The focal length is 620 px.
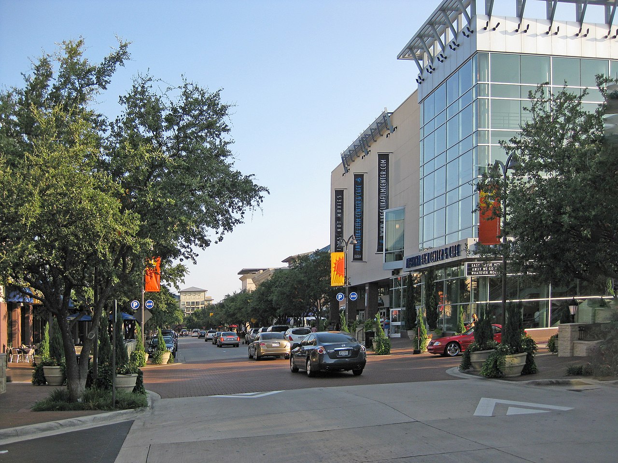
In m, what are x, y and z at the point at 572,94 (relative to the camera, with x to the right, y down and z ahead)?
(8.32, -4.34, 19.66)

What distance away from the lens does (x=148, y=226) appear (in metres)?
14.1

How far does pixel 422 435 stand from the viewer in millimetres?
9812

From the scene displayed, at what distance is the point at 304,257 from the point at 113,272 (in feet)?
162

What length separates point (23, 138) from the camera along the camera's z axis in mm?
14414

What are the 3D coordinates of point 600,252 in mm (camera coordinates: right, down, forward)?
(8365, 602, 17828)

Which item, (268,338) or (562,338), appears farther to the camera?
(268,338)

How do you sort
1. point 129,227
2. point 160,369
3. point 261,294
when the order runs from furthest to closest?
1. point 261,294
2. point 160,369
3. point 129,227

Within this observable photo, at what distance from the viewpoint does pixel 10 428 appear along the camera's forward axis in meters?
11.1

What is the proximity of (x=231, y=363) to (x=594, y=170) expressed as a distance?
66.9ft

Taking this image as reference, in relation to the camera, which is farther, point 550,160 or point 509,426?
point 550,160

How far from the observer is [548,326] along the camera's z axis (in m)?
35.9

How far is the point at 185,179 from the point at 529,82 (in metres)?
29.2

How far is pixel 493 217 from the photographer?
21.3 metres

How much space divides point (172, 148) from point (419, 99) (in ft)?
114

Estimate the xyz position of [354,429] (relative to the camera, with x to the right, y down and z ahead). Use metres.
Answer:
(0.77, 3.36, 10.54)

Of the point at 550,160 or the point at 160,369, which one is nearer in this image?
the point at 550,160

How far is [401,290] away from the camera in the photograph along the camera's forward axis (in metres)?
50.5

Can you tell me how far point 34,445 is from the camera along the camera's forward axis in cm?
1012

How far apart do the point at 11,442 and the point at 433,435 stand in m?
6.97

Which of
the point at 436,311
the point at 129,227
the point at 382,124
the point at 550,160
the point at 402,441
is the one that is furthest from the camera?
the point at 382,124

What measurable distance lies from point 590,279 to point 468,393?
7075 mm

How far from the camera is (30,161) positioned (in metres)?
12.4
